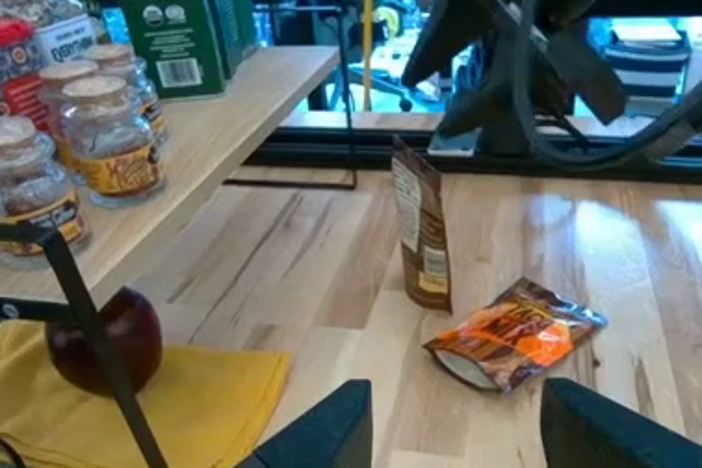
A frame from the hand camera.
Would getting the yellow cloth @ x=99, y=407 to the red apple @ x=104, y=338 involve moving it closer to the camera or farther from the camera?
closer
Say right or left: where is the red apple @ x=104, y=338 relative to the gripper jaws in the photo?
left
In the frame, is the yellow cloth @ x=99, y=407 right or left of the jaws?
left
